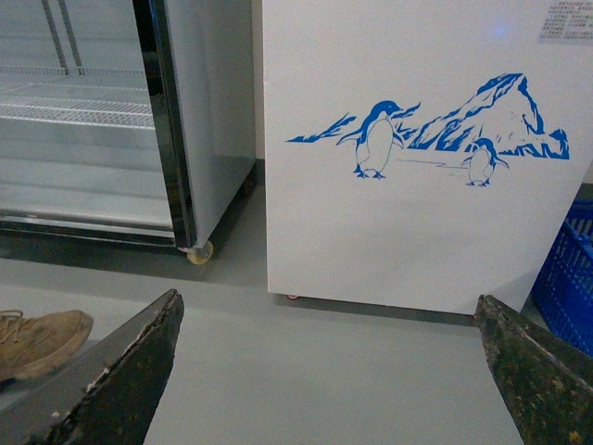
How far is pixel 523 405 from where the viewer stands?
0.263 ft

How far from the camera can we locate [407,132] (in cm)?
56.1

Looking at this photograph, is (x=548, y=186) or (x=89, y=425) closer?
(x=89, y=425)

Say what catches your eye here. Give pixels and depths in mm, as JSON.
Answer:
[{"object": "shoe", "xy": [42, 338], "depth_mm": 655}]

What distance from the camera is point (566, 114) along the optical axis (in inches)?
20.39

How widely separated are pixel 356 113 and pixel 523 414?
52.5 centimetres

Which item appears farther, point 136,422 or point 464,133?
point 464,133

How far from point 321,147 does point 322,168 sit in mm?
34

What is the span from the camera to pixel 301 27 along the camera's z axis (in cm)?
51.4

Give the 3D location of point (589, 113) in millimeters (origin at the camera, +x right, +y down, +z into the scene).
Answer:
(411, -160, 514)

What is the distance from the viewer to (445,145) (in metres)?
0.562

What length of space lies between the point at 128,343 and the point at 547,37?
0.607m

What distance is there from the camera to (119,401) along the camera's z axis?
7.0 centimetres

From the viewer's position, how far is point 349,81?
0.539m

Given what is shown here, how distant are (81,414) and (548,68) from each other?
0.626 meters

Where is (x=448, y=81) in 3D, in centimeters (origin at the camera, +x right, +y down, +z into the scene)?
(21.6, -20.8, 52.0)

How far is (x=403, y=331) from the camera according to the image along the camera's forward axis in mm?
744

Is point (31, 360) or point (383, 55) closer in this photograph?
point (383, 55)
